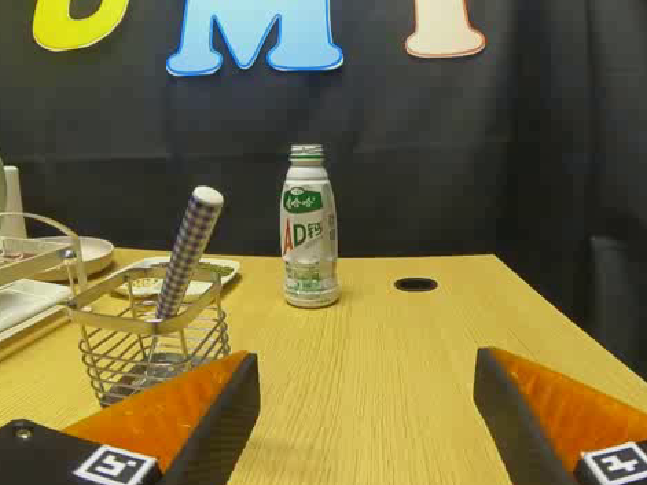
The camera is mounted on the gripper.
Determine the distance from the spoon near (x=188, y=245) to the spot at (x=77, y=121).
A) 81.1 centimeters
B) 152.9 centimeters
=> A
What distance separates the spoon near (x=188, y=245) from the camera?
A) 26.2 centimeters
B) 13.1 centimeters
C) 18.5 centimeters
=> C
Next: the small bottle near (x=309, y=230) or the spot at (x=585, y=460), which is closer to the camera?
A) the small bottle near (x=309, y=230)
B) the spot at (x=585, y=460)
=> B
Estimate the camera's range to the spot at (x=514, y=150).
A) 78.2 centimeters
B) 125.5 centimeters
=> A
Give me the depth of the spot at (x=269, y=220).
A) 40.3 centimeters
B) 83.6 centimeters
=> B
dist the small bottle near (x=309, y=230) to the spot at (x=585, y=460)?
A) 41.3 centimeters
B) 17.2 centimeters
C) 26.7 centimeters
D) 11.1 centimeters
=> A
Give the depth of the spot at (x=43, y=223) relative to the camera.
A) 49.4 centimeters
B) 83.8 centimeters
=> B
From this vantage point, how far off is the spot at (x=35, y=337)?
A) 36.9 centimeters
B) 54.4 centimeters
C) 80.0 centimeters
D) 117.9 centimeters
=> A
